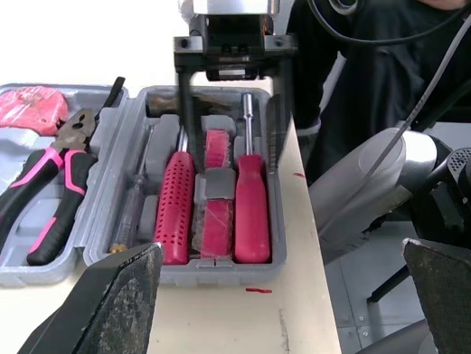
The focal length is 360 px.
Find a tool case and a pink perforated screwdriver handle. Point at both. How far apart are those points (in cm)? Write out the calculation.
Tool case: at (125, 129), depth ≈ 27.7 cm
Pink perforated screwdriver handle: at (174, 208), depth ≈ 22.9 cm
Offset across the image ≈ 8.1 cm
Depth offset = 27.7 - 22.9 = 4.8 cm
Straight-line distance = sqrt(offset across the image^2 + depth offset^2) = sqrt(8.1^2 + 4.8^2) = 9.4 cm
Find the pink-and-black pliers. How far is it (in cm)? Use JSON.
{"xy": [66, 154], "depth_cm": 25.1}
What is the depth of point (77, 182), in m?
0.237
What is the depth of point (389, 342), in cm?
31.8
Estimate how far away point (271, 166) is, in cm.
25.8
